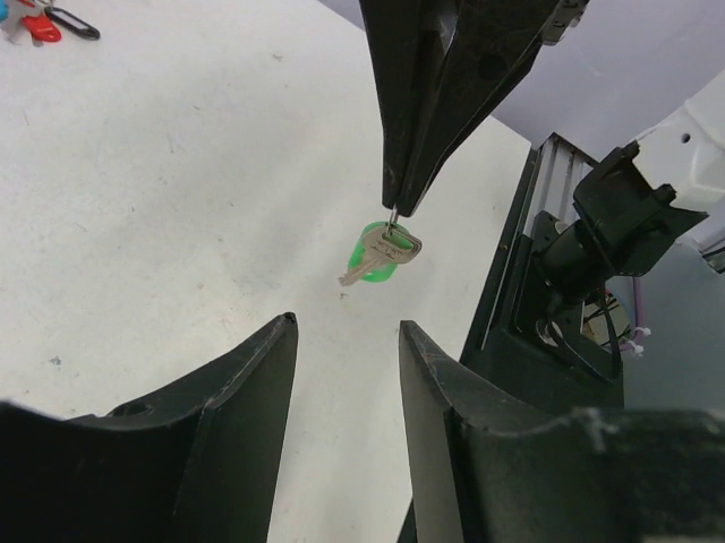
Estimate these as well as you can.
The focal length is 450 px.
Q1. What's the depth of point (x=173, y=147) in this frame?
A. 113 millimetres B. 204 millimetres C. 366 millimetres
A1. C. 366 millimetres

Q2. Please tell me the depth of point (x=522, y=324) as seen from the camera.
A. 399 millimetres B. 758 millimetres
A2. A. 399 millimetres

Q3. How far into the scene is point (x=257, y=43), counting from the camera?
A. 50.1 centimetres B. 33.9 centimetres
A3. A. 50.1 centimetres

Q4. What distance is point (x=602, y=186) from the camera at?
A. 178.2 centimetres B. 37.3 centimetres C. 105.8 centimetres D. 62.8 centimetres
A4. B. 37.3 centimetres

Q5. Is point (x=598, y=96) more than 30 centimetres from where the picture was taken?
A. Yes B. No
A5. A. Yes

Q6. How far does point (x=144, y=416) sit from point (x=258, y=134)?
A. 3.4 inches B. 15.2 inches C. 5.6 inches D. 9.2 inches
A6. B. 15.2 inches

